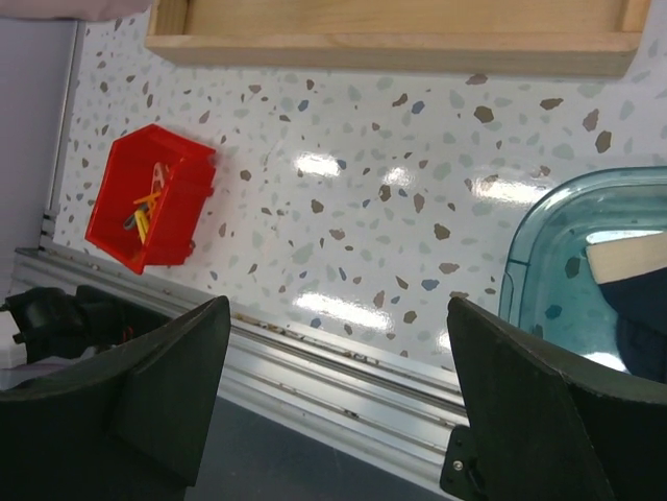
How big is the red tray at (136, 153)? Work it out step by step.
True size ≈ 18.5 cm
Opposite edges: (128, 266), (174, 133)
Apparent size = √((174 − 128)² + (266 − 133)²) = 141 px
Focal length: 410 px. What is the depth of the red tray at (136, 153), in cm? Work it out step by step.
Distance = focal length × true size ÷ apparent size = 410 × 18.5 ÷ 141 = 53.8 cm
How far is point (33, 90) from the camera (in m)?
0.708
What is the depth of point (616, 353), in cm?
36.8
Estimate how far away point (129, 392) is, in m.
0.079
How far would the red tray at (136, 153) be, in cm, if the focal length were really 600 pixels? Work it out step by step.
Distance = focal length × true size ÷ apparent size = 600 × 18.5 ÷ 141 = 78.7 cm
